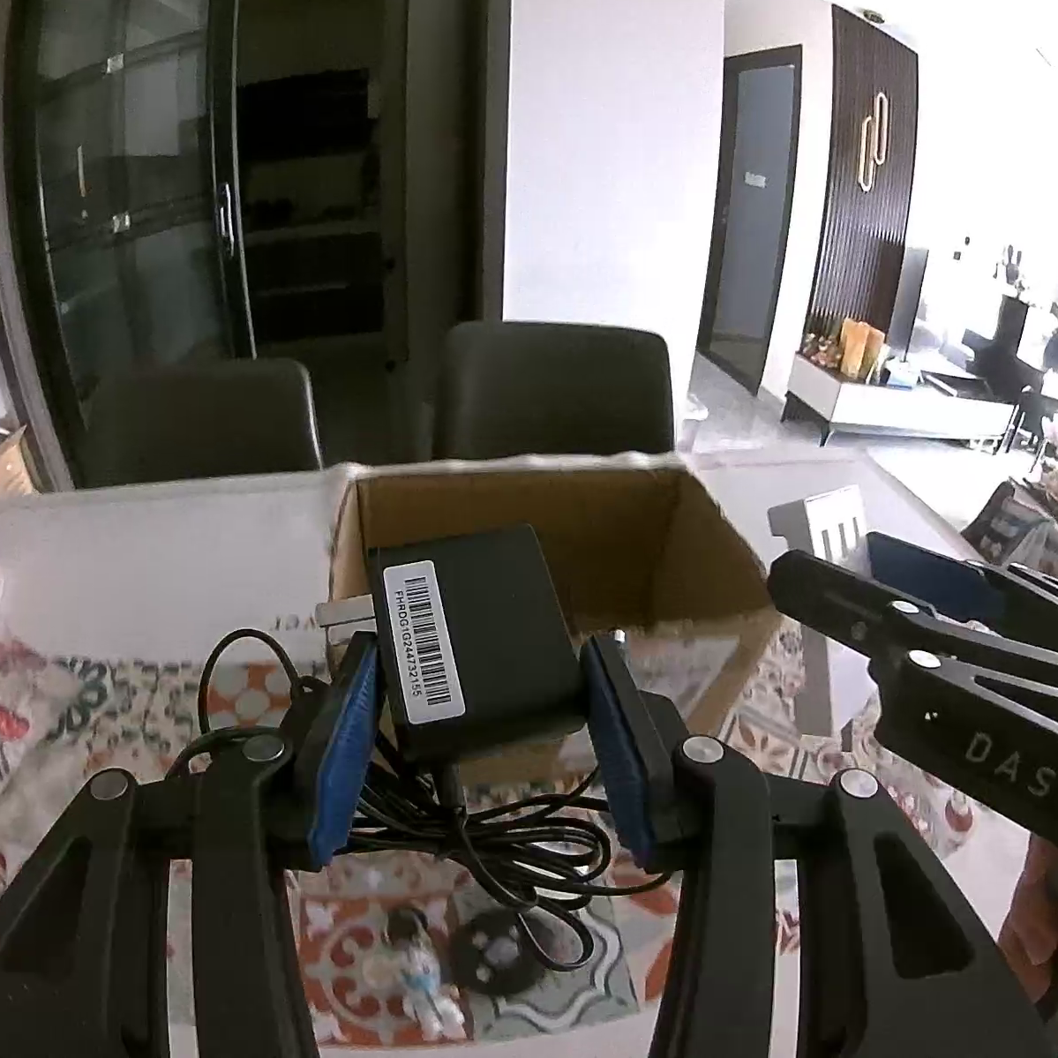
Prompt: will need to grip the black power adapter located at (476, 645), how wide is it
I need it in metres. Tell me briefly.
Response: 0.040 m wide.

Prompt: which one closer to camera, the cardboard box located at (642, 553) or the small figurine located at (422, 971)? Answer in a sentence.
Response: The small figurine sits closer.

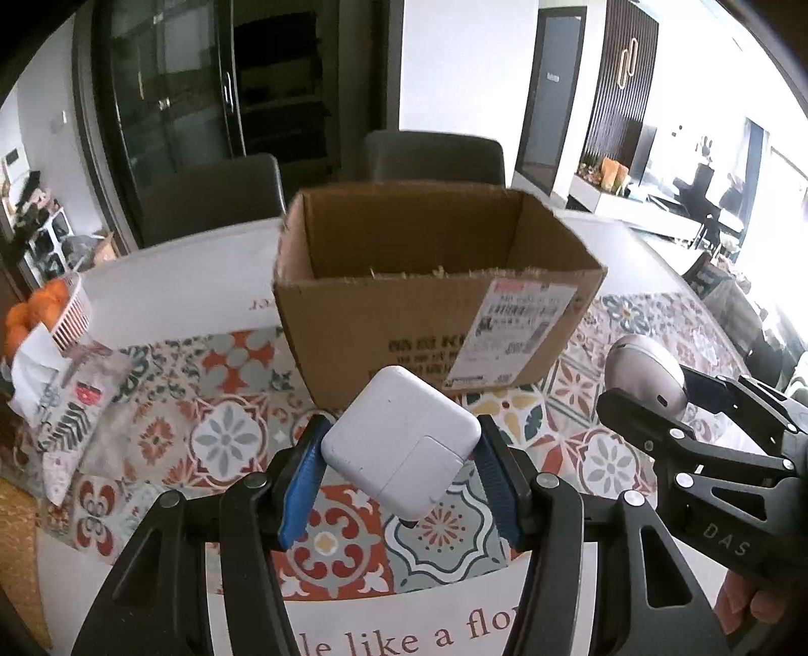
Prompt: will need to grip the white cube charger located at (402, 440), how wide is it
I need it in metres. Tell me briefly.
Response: 0.042 m wide.

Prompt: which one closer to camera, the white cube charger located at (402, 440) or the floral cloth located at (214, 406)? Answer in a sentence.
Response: The white cube charger sits closer.

